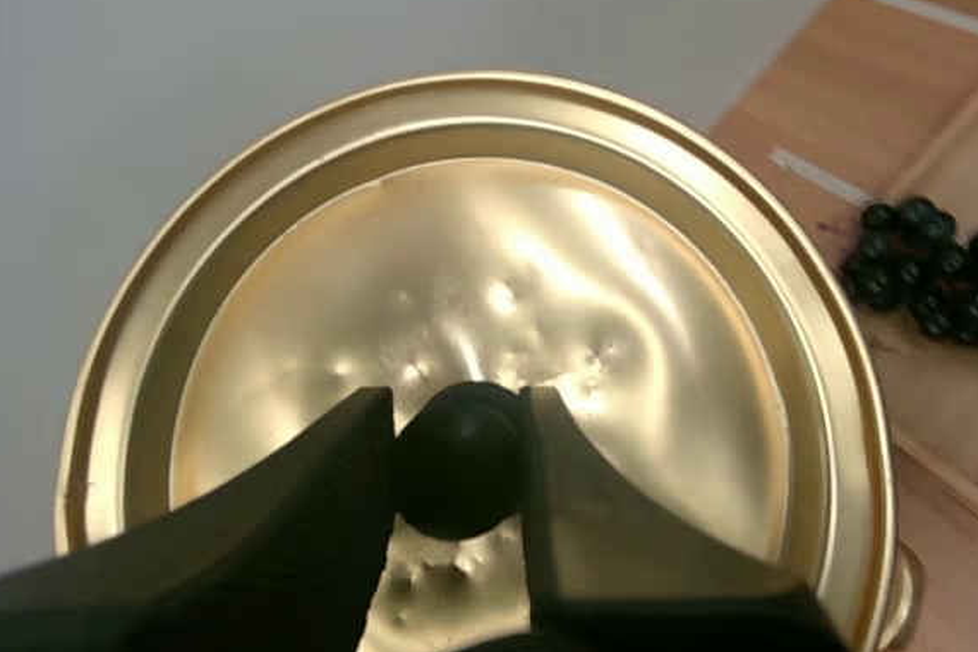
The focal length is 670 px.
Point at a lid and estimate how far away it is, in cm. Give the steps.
Position in the image: (510, 230)
Edge pixels: (123, 289), (876, 389)
Size in the image = sqrt((876 - 123)^2 + (389 - 289)^2) = 760 px
Physical size ≈ 15.7 cm
Depth = focal length * physical size / size in the image = 670 * 15.7 / 760 = 13.8 cm
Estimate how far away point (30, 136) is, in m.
0.236
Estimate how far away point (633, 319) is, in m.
0.147
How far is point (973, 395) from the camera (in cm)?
39.0
